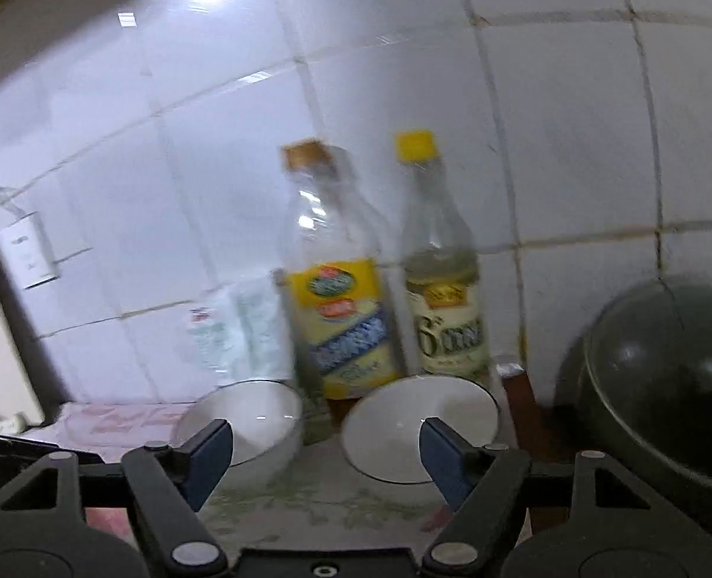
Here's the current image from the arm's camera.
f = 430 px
**Question:** The spot at pixel 242,48 — depth?
**Answer:** Approx. 34.0 cm

**Question:** What's the depth to the spot at pixel 326,87?
**Answer:** Approx. 34.7 cm

**Question:** Which of the two, the spot at pixel 96,333 or the spot at pixel 242,121, is further from the camera?
**Answer:** The spot at pixel 96,333

**Question:** Checking: how far is the spot at pixel 109,392 from the spot at pixel 129,375?
**Answer:** Approx. 6.4 cm

**Question:** depth from camera for the spot at pixel 129,375
**Answer:** Approx. 51.6 cm

**Question:** From the camera's point of view, is the spot at pixel 109,392 more than 30 cm away? Write 1 for yes and 0 for no.
**Answer:** 1

**Question:** Check whether the distance from the camera to the spot at pixel 382,73 exceeds 50 cm. Write 1 for yes and 0 for no.
**Answer:** 0

**Question:** So how far is the spot at pixel 242,121 from the spot at pixel 382,73?
**Answer:** Approx. 13.2 cm

